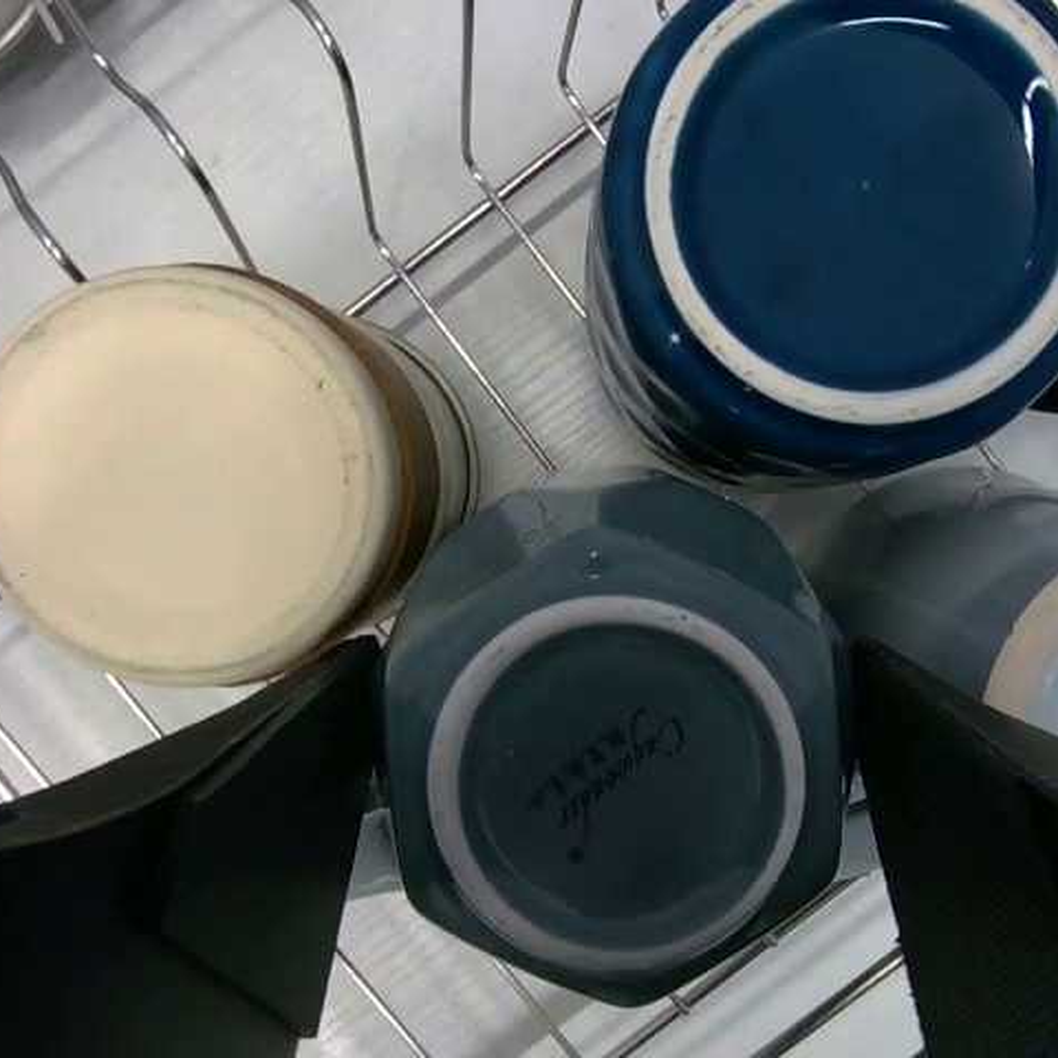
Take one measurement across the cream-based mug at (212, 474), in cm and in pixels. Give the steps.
Actual size ≈ 6.4 cm
Edges: (121, 678), (295, 292)
Size in pixels = √((295 − 121)² + (678 − 292)²) = 423 px
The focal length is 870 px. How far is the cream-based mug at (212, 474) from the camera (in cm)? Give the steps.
Depth = focal length × actual size ÷ size in pixels = 870 × 6.4 ÷ 423 = 13.2 cm
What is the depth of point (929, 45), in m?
0.129
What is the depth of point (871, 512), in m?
0.209
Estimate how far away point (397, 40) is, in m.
0.237
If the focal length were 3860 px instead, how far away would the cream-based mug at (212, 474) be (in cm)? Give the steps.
Depth = focal length × actual size ÷ size in pixels = 3860 × 6.4 ÷ 423 = 58.4 cm
